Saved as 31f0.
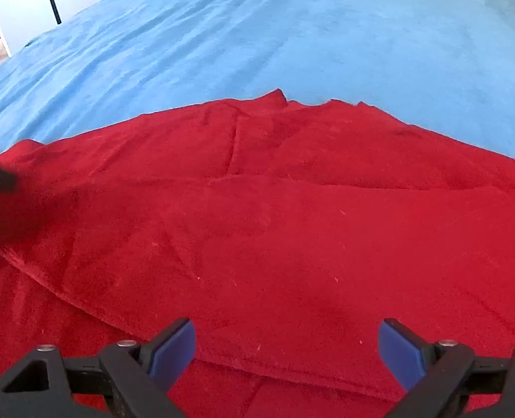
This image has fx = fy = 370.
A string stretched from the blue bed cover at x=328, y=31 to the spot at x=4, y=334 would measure 46.4 cm.
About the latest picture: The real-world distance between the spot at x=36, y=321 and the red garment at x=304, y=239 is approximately 17.8 cm.
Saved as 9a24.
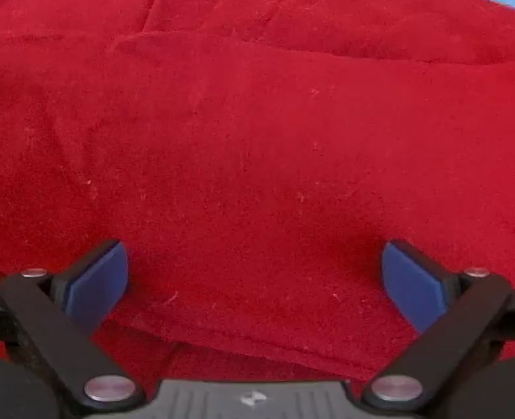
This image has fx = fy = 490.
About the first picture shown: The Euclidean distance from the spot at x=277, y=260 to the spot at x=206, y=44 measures 34.9 cm.
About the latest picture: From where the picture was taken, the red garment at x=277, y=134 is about 15.3 cm away.
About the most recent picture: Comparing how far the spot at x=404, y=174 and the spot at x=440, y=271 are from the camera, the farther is the spot at x=404, y=174.
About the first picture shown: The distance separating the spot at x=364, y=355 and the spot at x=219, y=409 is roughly 7.3 cm.
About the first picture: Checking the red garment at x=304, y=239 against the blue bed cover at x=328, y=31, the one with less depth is the red garment.
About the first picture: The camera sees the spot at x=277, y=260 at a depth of 20.1 cm.
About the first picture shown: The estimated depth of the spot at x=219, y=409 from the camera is 15.1 cm.
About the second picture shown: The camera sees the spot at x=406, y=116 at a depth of 15.4 cm.
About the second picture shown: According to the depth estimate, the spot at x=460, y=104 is 15.8 cm from the camera.
